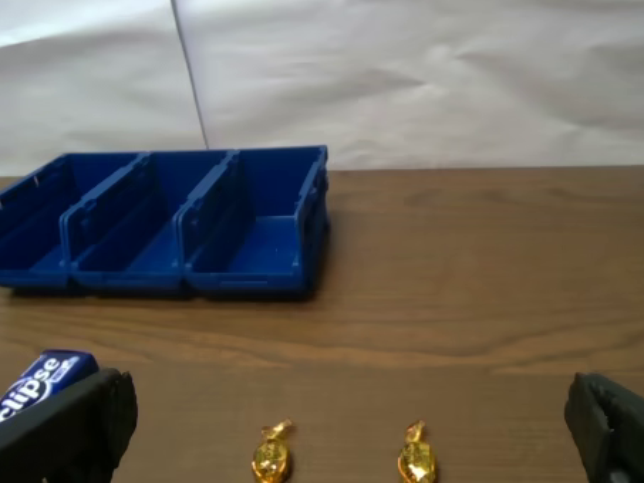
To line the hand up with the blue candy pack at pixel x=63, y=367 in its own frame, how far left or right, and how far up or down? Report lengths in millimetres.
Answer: Move the gripper 196 millimetres left and 149 millimetres down.
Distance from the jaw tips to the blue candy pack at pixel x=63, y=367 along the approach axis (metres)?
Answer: I'd say 0.149 metres.
